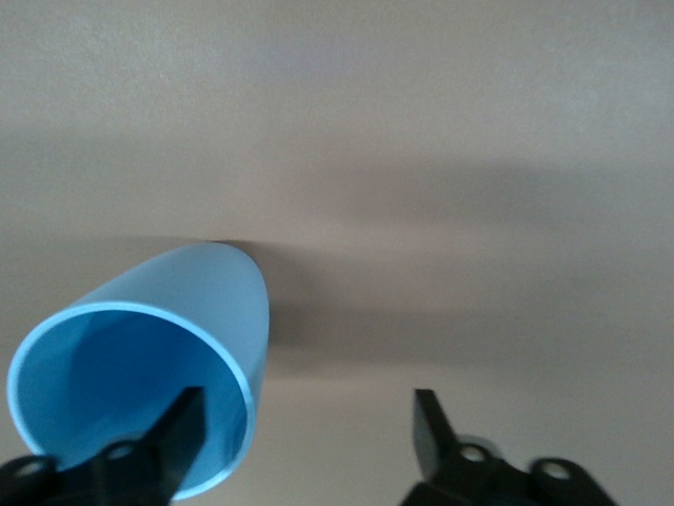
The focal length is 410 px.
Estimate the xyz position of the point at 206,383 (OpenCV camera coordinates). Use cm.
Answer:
(-6.4, 6.2, 19.6)

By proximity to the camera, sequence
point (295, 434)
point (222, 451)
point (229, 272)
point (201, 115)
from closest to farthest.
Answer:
point (222, 451) < point (229, 272) < point (201, 115) < point (295, 434)

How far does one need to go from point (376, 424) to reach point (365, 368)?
43 mm

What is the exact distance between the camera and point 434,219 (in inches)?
8.57

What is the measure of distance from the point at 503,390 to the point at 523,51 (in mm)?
193

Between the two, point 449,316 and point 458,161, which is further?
point 449,316

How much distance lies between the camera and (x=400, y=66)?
0.193 metres

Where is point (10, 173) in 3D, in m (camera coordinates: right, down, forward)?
(-0.167, -0.041, 0.204)

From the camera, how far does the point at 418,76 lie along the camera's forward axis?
0.195m

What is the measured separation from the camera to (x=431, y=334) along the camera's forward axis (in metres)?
0.240

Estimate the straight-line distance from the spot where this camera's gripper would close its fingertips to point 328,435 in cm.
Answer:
11.4

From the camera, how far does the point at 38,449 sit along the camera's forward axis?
131 mm

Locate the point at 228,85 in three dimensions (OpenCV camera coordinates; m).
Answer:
(-0.053, -0.081, 0.194)

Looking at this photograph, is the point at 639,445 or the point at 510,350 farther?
the point at 639,445

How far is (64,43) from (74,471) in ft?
0.600

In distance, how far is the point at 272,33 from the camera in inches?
7.37

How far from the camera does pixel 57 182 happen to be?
0.677 ft

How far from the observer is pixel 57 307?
0.229 m

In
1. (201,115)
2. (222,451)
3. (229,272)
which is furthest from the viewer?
(201,115)

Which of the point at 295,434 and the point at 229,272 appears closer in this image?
the point at 229,272

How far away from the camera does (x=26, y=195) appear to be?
208 millimetres

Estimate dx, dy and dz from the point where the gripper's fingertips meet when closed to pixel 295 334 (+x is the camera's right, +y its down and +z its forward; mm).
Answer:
(-15, -13, 74)

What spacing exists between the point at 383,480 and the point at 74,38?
30.8 centimetres

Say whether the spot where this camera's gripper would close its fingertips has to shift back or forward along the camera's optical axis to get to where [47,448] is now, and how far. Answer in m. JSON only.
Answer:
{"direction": "back", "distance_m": 0.030}

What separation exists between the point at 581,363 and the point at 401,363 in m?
0.112

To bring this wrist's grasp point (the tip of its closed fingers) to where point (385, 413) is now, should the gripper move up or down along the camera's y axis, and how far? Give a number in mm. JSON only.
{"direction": "down", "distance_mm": 41}

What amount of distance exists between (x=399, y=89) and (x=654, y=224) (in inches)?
6.26
